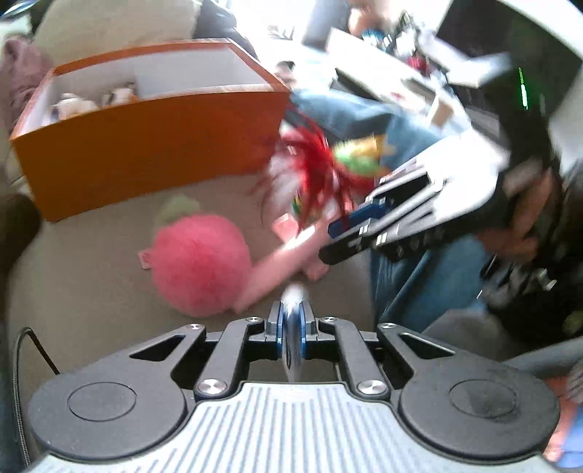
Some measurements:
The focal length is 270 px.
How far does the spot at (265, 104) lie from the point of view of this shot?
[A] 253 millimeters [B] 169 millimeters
A
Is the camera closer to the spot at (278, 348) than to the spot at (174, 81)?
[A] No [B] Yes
B
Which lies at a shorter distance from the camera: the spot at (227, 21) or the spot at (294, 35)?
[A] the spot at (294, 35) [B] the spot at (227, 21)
B
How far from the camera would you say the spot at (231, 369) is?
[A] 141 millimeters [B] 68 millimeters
B
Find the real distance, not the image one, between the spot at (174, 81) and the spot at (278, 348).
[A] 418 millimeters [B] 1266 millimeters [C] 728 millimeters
A
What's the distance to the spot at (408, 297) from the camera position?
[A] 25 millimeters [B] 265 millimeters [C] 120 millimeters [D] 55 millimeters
B
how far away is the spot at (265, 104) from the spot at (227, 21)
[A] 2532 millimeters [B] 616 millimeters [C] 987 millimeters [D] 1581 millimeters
B
